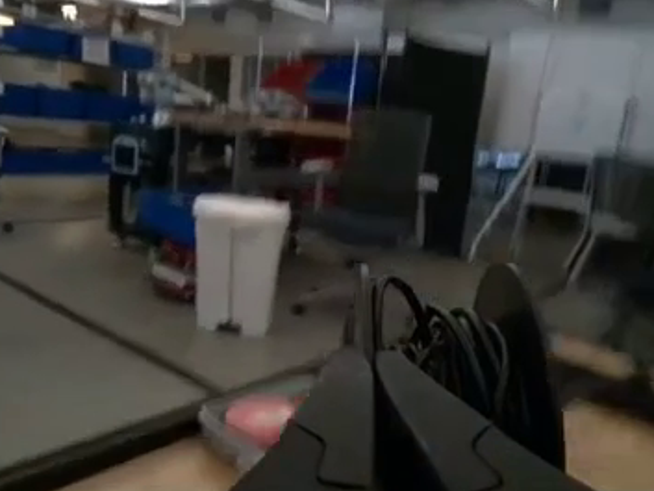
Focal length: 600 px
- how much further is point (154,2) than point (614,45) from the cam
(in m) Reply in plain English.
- 1.45 m farther.
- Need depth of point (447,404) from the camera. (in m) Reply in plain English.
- Roughly 0.08 m from the viewpoint.
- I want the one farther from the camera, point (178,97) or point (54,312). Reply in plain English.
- Probably point (178,97).
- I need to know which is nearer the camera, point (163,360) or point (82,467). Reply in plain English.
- Point (82,467), it seems.
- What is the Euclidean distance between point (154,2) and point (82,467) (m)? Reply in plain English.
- About 6.06 m, straight-line.
